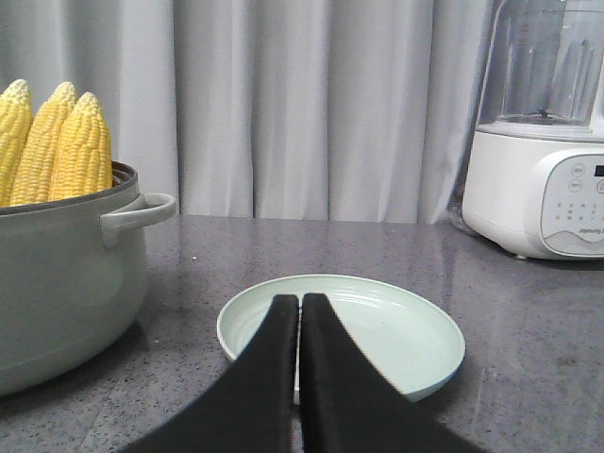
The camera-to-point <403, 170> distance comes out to 0.782 m.
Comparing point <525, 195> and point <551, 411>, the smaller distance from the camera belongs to point <551, 411>.
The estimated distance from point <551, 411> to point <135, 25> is 0.712 m.
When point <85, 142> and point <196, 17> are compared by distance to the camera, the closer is point <85, 142>.
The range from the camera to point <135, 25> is 0.712 m.
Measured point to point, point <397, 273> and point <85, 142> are 0.376 m apart.
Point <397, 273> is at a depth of 0.577 m.
